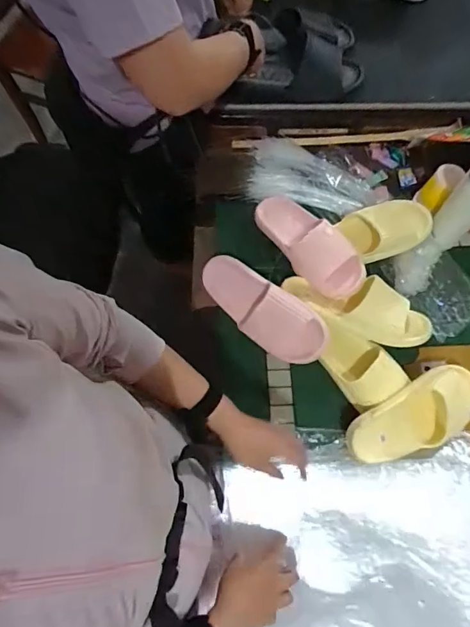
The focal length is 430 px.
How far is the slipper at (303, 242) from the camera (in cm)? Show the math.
Edge pixels: (263, 199), (356, 292)
Physical size parallel to the image plane: about 24.4 cm
Size in pixels = sqrt((356 - 263)^2 + (292 - 199)^2) = 132 px
Depth = focal length * physical size / size in pixels = 430 * 24.4 / 132 = 79.5 cm
